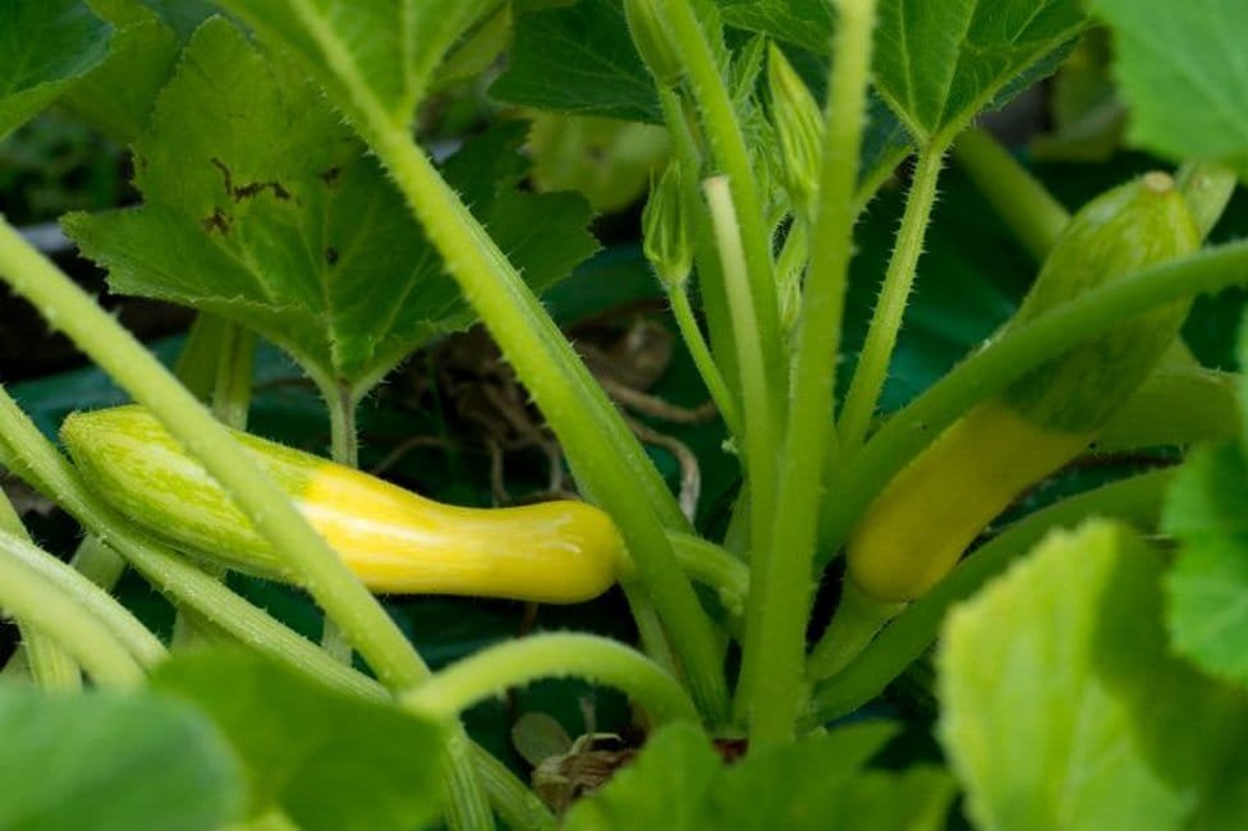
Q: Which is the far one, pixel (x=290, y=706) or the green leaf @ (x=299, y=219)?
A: It's the green leaf @ (x=299, y=219).
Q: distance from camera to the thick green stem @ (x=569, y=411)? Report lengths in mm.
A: The thick green stem @ (x=569, y=411) sits about 678 millimetres away.
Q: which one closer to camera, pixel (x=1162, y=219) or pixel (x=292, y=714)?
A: Pixel (x=292, y=714) sits closer.
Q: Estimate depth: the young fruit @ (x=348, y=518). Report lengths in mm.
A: That's 721 millimetres.
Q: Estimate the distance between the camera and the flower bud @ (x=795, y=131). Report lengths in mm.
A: About 704 millimetres.
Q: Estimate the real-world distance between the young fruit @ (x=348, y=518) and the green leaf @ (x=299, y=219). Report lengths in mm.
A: About 153 millimetres, straight-line.
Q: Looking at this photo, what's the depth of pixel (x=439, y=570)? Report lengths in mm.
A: About 738 millimetres.
